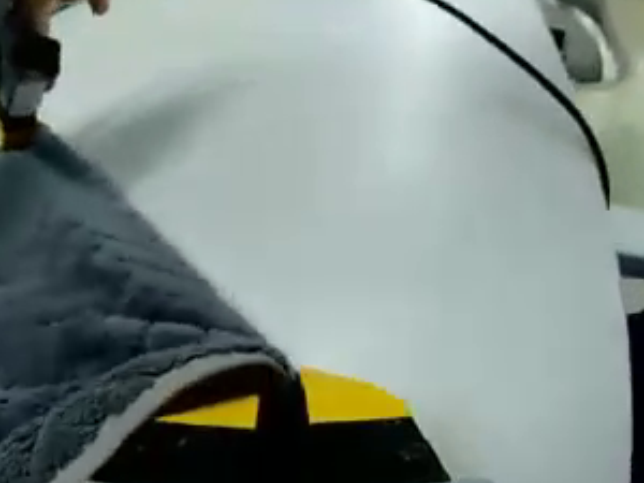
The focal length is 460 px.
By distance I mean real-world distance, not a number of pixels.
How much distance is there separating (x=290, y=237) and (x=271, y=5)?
0.399m

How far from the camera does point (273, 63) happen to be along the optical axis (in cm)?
32.9

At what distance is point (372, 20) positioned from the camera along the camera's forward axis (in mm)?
365

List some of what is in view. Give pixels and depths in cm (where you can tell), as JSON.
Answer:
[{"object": "white table", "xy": [353, 198], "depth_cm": 19.5}, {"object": "black cable", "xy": [494, 41]}]

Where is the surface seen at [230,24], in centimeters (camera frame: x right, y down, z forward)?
(-9.6, -23.2, 44.4)

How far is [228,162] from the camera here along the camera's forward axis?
234 millimetres

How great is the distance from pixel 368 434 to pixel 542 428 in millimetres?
58

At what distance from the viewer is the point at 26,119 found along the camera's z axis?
254mm

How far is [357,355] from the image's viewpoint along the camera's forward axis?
0.457 feet

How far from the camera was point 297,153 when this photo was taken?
22.8cm

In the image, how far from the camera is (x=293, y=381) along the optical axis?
11.0 centimetres

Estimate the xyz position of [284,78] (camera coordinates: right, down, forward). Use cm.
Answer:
(-2.5, -11.3, 30.3)

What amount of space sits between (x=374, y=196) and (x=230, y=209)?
0.213 ft

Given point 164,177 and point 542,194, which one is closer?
point 542,194

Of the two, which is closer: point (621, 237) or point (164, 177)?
point (164, 177)

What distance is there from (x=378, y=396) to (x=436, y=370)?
0.036 meters

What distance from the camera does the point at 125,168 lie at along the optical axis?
251mm

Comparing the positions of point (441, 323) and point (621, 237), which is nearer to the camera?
point (441, 323)
